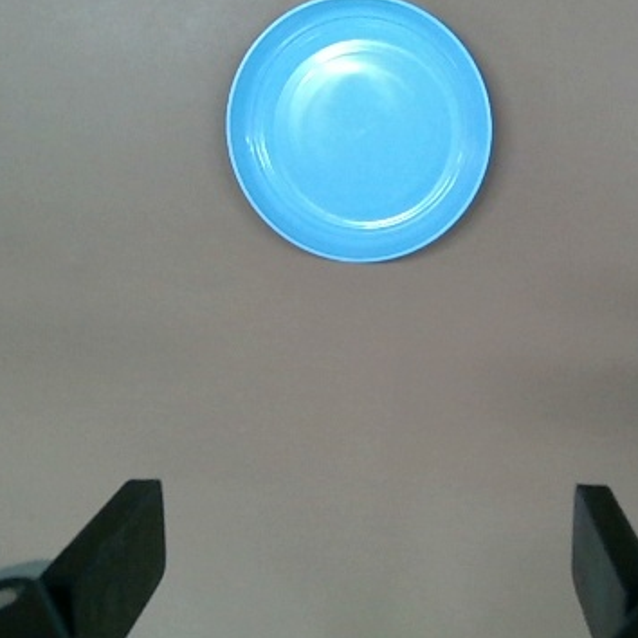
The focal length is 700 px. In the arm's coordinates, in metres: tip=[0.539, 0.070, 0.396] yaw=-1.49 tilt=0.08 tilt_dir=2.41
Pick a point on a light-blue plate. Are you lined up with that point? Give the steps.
Light-blue plate: pixel (357, 125)
Where the gripper would land: (430, 238)
Error right in the picture: about -0.055 m
Error up in the picture: about 0.087 m
Picture right, in the arm's axes = (cos(yaw), sin(yaw)) = (cos(-1.49), sin(-1.49)) = (0.081, -0.997)
Picture up, in the arm's axes = (-sin(yaw), cos(yaw)) = (0.997, 0.081)
Move = error right * picture right + error up * picture up = -0.055 * (0.081, -0.997) + 0.087 * (0.997, 0.081) = (0.082, 0.062) m
Goal = tip + move = (0.539, 0.070) + (0.082, 0.062) = (0.621, 0.132) m
Length of the move = sqrt(0.082^2 + 0.062^2) = 0.103 m
Lined up (within 0.02 m)? 0.103 >= 0.02, so no
